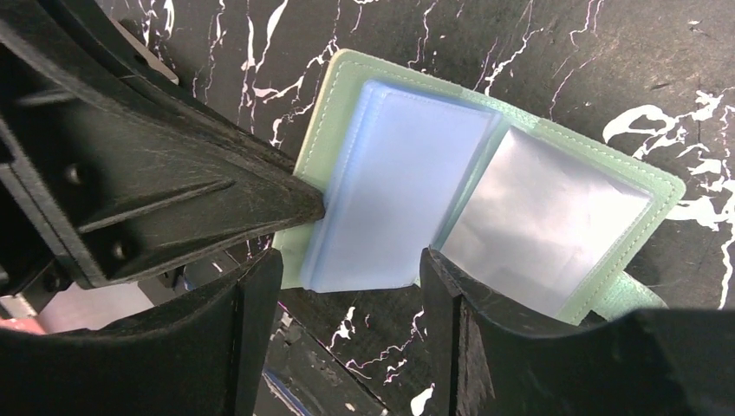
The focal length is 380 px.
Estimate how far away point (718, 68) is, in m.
0.128
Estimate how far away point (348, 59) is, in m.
0.120
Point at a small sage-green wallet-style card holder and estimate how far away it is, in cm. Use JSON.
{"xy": [539, 208], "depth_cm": 16.2}
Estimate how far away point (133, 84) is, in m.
0.120
